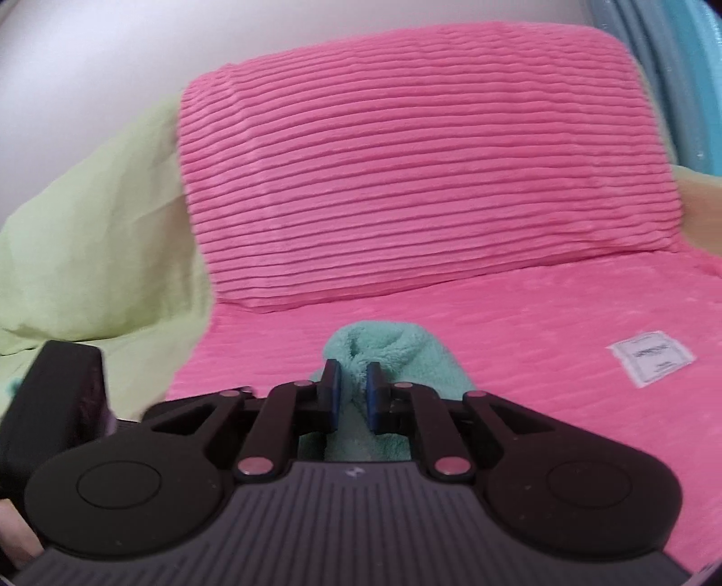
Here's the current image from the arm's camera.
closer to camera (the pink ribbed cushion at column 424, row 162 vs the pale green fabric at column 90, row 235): pink ribbed cushion
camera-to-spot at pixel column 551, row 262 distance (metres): 0.42
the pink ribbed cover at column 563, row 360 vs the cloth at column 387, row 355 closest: cloth
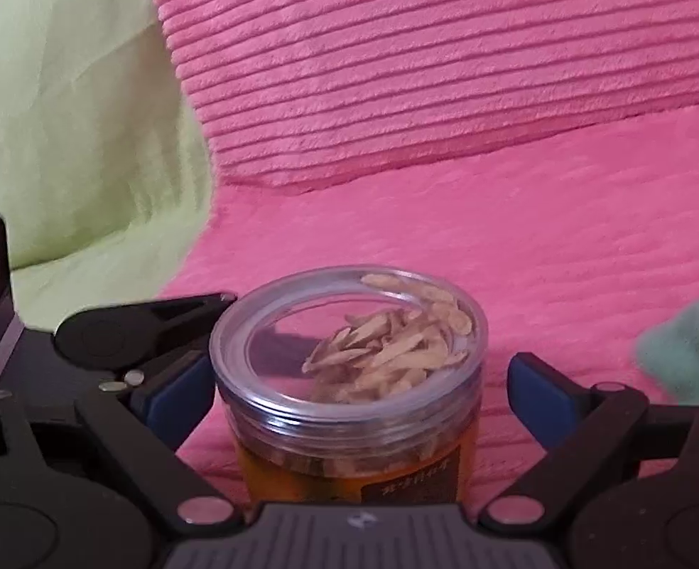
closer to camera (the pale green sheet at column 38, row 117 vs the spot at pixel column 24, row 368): spot at pixel column 24, row 368
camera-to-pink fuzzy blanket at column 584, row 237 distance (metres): 0.28
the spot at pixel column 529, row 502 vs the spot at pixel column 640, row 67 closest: spot at pixel column 529, row 502
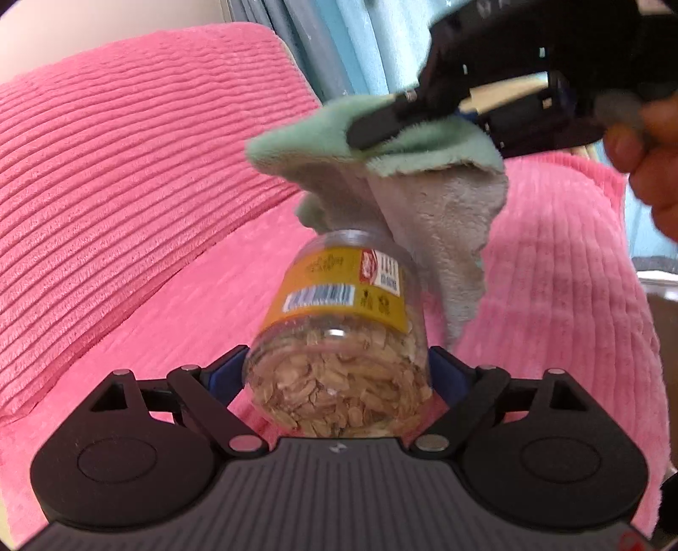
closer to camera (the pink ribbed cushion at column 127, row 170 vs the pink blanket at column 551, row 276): pink blanket
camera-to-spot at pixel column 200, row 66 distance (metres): 0.44
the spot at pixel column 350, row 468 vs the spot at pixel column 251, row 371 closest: spot at pixel column 350, row 468
